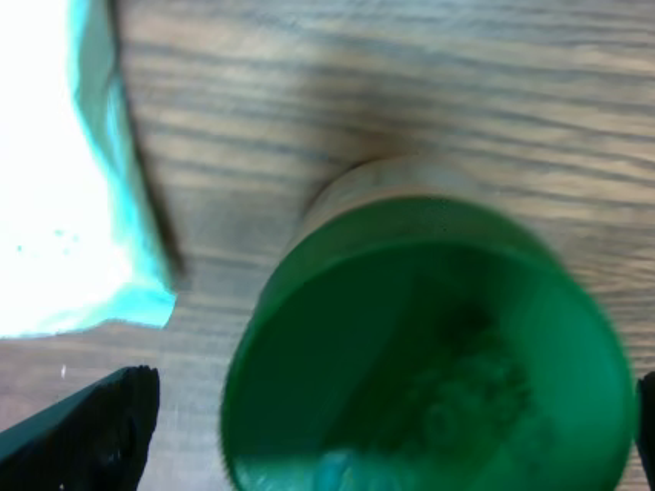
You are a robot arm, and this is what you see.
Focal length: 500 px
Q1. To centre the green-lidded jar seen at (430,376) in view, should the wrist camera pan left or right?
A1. Right.

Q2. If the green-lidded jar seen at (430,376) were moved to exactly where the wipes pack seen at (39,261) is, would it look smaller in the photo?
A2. Yes.

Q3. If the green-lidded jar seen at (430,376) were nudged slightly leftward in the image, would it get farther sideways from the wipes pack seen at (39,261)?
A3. No.

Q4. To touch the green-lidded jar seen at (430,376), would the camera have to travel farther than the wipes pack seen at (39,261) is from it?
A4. No.

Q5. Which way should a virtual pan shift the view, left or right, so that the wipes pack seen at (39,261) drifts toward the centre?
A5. Left.

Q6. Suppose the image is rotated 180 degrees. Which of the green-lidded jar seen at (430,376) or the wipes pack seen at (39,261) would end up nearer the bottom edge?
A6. The wipes pack.

